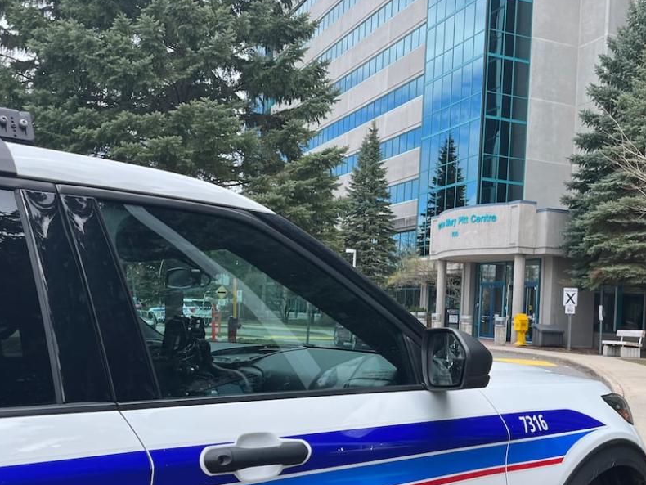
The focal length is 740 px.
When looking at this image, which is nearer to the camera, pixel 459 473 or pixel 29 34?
pixel 459 473

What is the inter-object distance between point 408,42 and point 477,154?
12.8 metres

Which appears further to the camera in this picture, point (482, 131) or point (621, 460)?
point (482, 131)

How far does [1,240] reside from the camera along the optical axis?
63.7 inches

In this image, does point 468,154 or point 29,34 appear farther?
point 468,154

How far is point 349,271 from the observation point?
2151 mm

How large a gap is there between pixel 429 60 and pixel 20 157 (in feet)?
141

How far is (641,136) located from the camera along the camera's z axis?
2378cm

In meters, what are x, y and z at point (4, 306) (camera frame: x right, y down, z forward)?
(-0.67, 0.14, 1.60)

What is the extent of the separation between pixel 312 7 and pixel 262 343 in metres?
68.5

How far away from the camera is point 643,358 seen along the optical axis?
22.4 metres

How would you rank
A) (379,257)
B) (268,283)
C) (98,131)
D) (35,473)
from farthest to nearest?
(379,257), (98,131), (268,283), (35,473)

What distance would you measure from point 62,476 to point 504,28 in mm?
39069

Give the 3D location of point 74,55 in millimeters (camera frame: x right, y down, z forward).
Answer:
(-5053, -3797, 15741)

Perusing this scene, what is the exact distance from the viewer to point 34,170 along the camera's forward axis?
1.71 metres

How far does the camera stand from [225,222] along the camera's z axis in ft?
6.60

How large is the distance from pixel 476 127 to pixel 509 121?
5.64 feet

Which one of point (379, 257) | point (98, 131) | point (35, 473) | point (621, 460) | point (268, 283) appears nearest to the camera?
point (35, 473)

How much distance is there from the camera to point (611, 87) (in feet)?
86.5

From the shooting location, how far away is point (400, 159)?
46.6 meters

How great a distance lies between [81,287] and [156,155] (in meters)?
13.6

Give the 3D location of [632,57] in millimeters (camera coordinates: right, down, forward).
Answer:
(11112, -6623, 26256)

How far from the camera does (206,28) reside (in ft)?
53.0
